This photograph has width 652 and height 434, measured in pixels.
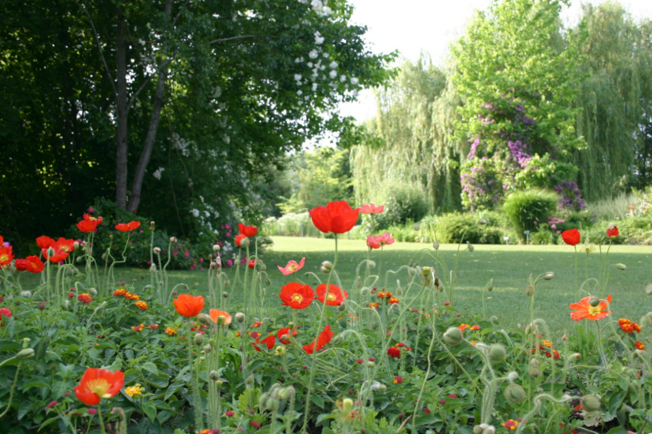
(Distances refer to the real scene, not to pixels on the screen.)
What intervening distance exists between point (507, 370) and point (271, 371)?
0.83 m

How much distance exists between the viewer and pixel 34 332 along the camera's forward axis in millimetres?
1523

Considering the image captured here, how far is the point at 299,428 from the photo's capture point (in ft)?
4.68

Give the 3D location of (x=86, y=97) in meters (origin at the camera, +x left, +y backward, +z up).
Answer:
(3.70, -7.30, 1.86)

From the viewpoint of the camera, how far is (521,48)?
13.7m

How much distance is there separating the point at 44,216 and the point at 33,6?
2992mm

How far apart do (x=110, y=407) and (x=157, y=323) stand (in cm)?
83

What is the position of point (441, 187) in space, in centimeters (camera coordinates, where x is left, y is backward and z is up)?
(-386, -1580, 99)

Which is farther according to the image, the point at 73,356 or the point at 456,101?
the point at 456,101

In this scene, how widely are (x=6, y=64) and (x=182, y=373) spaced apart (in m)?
7.40

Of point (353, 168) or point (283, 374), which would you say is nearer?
point (283, 374)

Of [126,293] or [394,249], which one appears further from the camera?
[394,249]

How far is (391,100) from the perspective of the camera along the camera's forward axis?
51.8 ft

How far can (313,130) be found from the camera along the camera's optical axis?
7992 mm

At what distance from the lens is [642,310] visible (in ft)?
10.8

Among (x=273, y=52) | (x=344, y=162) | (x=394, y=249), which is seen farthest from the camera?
(x=344, y=162)

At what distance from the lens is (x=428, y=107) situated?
15305 millimetres

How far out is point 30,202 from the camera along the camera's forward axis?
7.23 m

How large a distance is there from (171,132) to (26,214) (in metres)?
2.57

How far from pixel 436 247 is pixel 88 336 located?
1.38 m

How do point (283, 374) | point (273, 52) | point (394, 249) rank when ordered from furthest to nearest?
point (394, 249)
point (273, 52)
point (283, 374)

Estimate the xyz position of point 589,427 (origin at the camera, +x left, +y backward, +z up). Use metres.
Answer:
(-0.83, -1.48, -0.66)

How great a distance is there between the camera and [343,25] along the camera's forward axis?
674 cm
